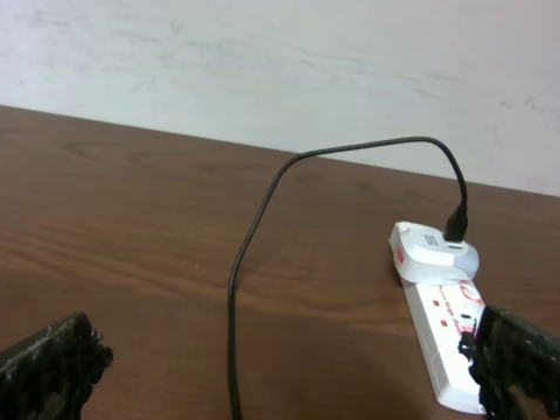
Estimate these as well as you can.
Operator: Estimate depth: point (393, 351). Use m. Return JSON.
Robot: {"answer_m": 0.302}
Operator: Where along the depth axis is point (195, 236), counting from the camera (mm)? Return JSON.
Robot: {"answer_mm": 403}
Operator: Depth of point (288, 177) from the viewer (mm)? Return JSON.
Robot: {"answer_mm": 542}
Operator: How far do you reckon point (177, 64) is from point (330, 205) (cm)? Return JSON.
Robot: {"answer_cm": 31.7}
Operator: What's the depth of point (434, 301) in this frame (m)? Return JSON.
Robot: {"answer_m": 0.320}
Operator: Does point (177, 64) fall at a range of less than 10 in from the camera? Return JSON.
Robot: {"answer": false}
